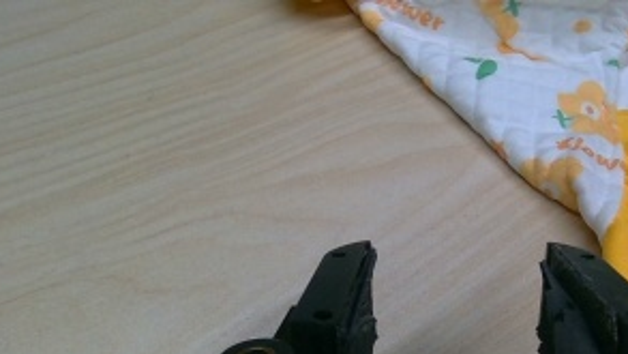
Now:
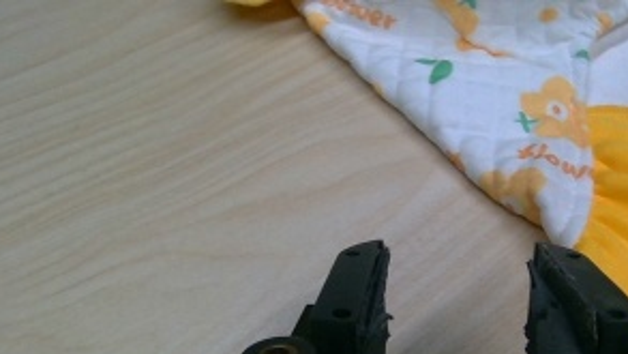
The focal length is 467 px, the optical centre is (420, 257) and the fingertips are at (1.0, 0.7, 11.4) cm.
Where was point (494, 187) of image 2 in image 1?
[534, 173]
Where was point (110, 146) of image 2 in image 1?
[181, 117]
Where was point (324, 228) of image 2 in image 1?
[378, 200]
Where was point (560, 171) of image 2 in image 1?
[595, 162]
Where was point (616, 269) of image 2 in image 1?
out of view
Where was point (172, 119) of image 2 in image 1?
[237, 96]
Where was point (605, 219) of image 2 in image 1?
out of view
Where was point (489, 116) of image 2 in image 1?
[530, 112]
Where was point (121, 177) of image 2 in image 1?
[191, 144]
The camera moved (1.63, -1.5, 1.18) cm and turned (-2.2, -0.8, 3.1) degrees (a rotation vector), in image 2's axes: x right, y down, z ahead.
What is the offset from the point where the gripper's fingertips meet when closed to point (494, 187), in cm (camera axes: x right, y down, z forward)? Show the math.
In image 1: (534, 173)
Lens distortion: small
Without the rotation = (534, 173) rotated by (2.2, 0.8, -3.1) degrees = (537, 148)
Disparity in x = 537 − 494 = 43 px
Pixels from centre = 537 − 420 = 117 px
Depth = (focal length × move right − pixels from centre × move ahead) ÷ disparity = (467 × 1.63 − 117 × 1.18) ÷ 43 = (761.21 − 138.06) ÷ 43 = 623.15 ÷ 43 = 14.5 cm
Right of the camera = (x − centre x) × depth ÷ focal length = (494 − 420) × 14.5 ÷ 467 = 2.3 cm
Down from the camera = (y − centre y) × depth ÷ focal length = (187 − 257) × 14.5 ÷ 467 = -2.2 cm
From the fingertips = (right, down, depth) − fingertips = (2.3, -2.2, 14.5) − (1.0, 0.7, 11.4) = (1.3, -2.9, 3.1) cm
Between the fingers? no
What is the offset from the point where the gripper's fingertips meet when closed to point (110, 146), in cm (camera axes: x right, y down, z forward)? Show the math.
In image 1: (181, 117)
Lens distortion: small
Without the rotation = (181, 117) rotated by (2.2, 0.8, -3.1) degrees = (179, 111)
Disparity in x = 179 − 110 = 69 px
Pixels from centre = 179 − 420 = -241 px
Depth = (focal length × move right − pixels from centre × move ahead) ÷ disparity = (467 × 1.63 − (-241) × 1.18) ÷ 69 = (761.21 − (-284.38)) ÷ 69 = 1045.59 ÷ 69 = 15.2 cm
Right of the camera = (x − centre x) × depth ÷ focal length = (110 − 420) × 15.2 ÷ 467 = -10.1 cm
Down from the camera = (y − centre y) × depth ÷ focal length = (146 − 257) × 15.2 ÷ 467 = -3.6 cm
From the fingertips = (right, down, depth) − fingertips = (-10.1, -3.6, 15.2) − (1.0, 0.7, 11.4) = (-11.1, -4.3, 3.8) cm
Between the fingers? no
